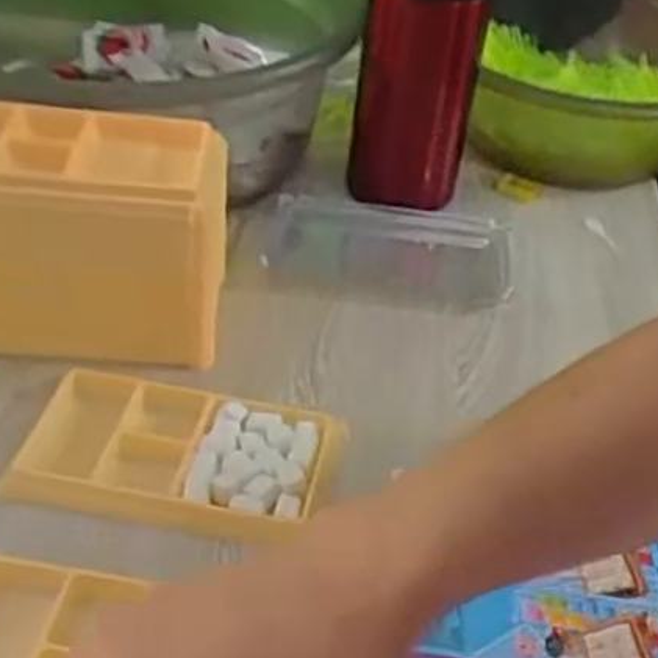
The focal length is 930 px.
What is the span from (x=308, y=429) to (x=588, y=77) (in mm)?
422

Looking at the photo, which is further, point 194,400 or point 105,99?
point 105,99

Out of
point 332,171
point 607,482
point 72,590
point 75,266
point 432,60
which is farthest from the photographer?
point 332,171

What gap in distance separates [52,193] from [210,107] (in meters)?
0.12

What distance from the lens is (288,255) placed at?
60.2 centimetres

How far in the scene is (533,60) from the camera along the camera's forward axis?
684 mm

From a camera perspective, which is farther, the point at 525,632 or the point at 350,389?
the point at 350,389

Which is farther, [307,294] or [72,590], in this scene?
[307,294]

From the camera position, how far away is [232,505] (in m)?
0.39

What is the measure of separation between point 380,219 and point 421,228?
0.03 meters

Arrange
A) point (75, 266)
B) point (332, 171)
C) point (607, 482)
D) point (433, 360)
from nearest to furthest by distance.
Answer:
point (607, 482) → point (75, 266) → point (433, 360) → point (332, 171)

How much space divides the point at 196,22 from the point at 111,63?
78 mm

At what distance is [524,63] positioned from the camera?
67.6cm

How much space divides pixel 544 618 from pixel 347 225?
0.959 ft

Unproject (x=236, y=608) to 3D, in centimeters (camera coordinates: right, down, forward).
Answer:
(-2.5, 7.7, 25.3)

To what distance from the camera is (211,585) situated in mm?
263

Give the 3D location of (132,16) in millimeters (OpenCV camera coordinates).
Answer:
(-156, -248, 755)

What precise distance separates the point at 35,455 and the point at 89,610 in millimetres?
86

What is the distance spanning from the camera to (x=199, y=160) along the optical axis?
46.9 centimetres

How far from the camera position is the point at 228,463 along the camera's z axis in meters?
0.40

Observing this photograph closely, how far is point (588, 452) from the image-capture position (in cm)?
30.2

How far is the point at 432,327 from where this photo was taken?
1.662 feet

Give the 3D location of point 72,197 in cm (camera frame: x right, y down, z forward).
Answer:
(-11.1, -5.7, 40.9)
